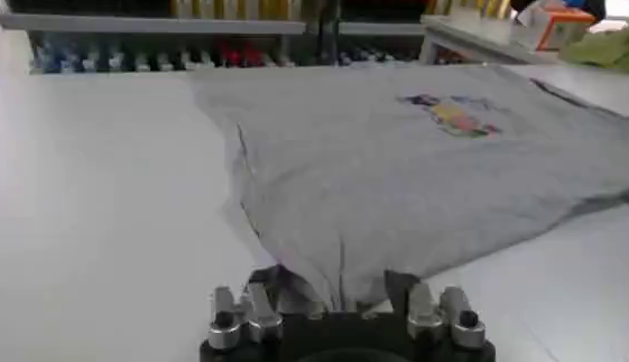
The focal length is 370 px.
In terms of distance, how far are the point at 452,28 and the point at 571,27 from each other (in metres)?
0.344

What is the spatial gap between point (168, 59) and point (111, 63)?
0.171m

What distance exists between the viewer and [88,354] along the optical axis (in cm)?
17.2

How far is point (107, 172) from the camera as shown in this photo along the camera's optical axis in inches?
11.46

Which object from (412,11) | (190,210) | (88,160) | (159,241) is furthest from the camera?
(412,11)

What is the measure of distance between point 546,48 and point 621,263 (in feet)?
2.840

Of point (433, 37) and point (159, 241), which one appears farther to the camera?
point (433, 37)

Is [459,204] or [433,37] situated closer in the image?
[459,204]

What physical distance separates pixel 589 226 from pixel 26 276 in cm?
39.5

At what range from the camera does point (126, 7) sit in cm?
111.9

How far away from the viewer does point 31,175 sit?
10.98 inches

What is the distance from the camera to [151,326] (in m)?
0.187

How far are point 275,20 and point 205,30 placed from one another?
23.7 cm

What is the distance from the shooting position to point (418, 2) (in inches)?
55.95

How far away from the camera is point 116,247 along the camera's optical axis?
9.00 inches

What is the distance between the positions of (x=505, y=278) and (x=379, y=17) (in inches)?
51.32

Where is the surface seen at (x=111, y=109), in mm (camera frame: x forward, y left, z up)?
(379, 209, 74)

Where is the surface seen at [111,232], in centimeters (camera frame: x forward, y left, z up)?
(23.8, 13.2, -3.4)

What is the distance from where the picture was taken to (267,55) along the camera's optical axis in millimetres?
1330

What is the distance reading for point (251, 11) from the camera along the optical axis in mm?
1227

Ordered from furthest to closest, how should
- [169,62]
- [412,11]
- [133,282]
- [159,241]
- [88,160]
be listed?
[412,11] → [169,62] → [88,160] → [159,241] → [133,282]

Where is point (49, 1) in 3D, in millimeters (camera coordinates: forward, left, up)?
(1036, 741, 502)

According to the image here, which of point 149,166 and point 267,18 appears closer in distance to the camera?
point 149,166
